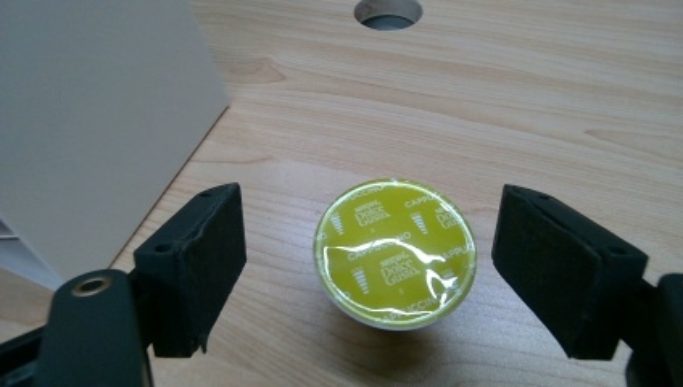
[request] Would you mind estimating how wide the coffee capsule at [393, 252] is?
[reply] 2.0 inches
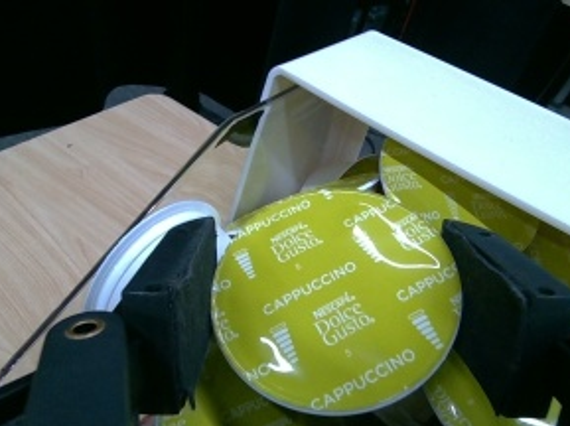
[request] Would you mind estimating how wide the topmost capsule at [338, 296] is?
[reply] 2.0 inches
